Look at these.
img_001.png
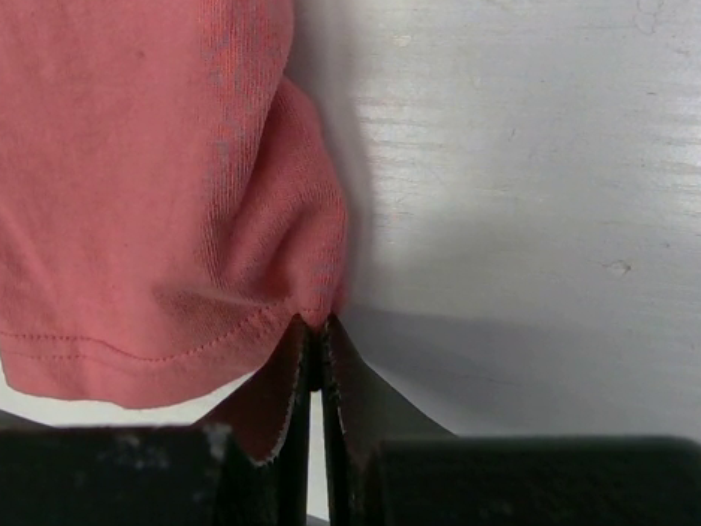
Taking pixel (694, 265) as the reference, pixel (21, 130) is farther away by 3.2 centimeters.
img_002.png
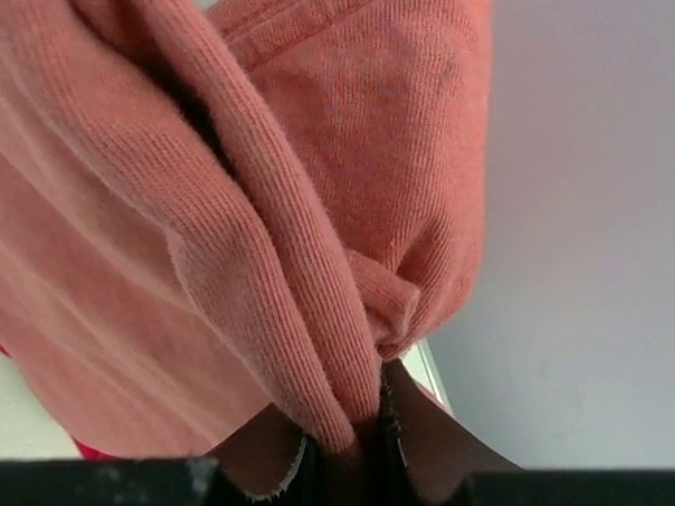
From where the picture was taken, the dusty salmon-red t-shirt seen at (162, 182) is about 8.7 centimeters away.
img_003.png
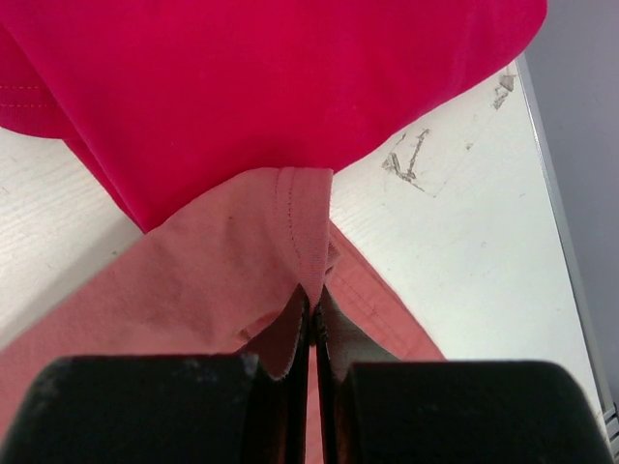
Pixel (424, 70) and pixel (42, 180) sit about 18.6 centimeters from each other.
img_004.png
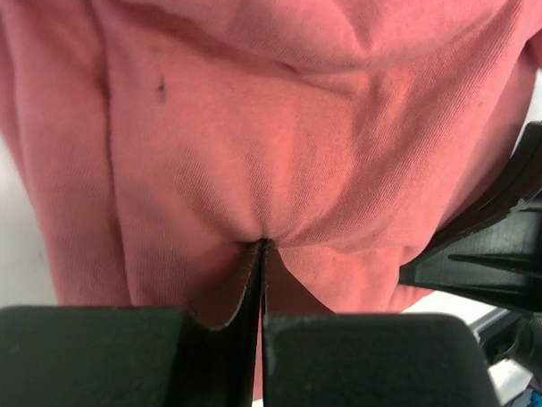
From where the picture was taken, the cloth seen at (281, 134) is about 12.9 centimeters away.
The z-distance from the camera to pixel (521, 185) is 18.3 centimeters.
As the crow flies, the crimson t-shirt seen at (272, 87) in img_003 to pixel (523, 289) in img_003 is 23.6 centimeters.
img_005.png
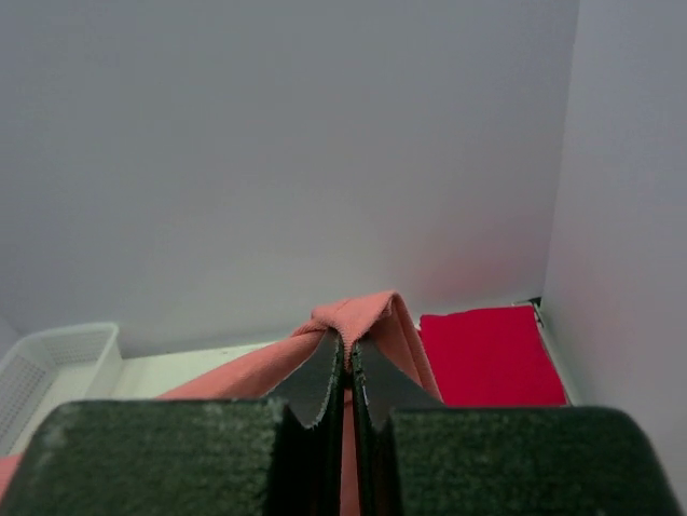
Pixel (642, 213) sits 50.5 centimeters from the camera.
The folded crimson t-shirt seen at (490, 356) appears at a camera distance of 78.8 centimeters.
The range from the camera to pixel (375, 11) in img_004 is 11.8 centimeters.
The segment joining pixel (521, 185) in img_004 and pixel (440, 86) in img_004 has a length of 8.0 centimeters.
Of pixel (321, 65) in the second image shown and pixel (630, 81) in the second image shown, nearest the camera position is pixel (321, 65) in the second image shown.
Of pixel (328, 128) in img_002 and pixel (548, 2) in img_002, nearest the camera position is pixel (328, 128) in img_002.
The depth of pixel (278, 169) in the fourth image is 13.1 centimeters.
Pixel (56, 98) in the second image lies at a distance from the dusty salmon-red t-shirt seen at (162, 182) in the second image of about 1.9 centimeters.
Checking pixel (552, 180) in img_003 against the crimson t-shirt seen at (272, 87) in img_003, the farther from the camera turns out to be pixel (552, 180) in img_003.
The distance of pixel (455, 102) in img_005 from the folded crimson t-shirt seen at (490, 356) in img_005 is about 45.9 centimeters.
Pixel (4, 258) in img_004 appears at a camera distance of 10.7 centimeters.
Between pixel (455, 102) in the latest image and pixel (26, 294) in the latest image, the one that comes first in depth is pixel (455, 102) in the latest image.
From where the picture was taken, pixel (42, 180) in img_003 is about 17.0 centimeters away.
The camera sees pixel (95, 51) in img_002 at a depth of 8.7 centimeters.
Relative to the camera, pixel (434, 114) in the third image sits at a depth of 22.6 centimeters.
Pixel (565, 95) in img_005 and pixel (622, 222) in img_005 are 23.1 centimeters apart.
